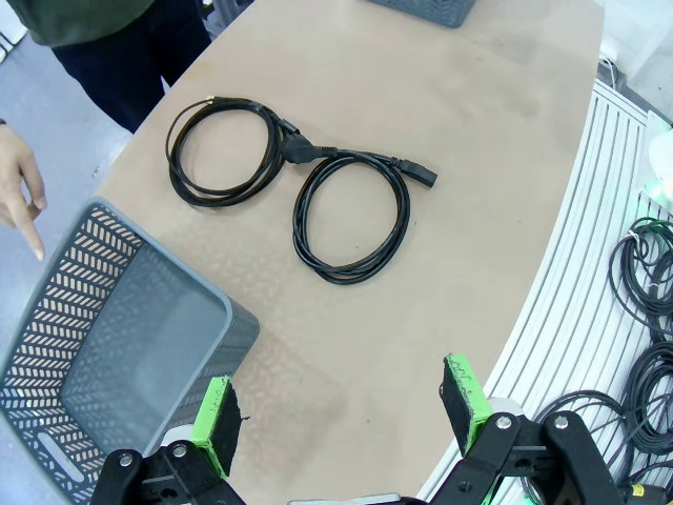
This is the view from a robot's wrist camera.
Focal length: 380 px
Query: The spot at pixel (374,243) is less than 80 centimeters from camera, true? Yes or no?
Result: yes
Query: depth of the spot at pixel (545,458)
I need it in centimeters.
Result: 8.2 centimeters
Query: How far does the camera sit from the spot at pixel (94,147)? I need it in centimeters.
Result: 156.6 centimeters
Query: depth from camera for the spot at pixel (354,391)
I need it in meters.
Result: 0.405 meters
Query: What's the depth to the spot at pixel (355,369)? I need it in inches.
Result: 16.2 inches
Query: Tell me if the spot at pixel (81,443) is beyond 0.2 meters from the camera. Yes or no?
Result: yes
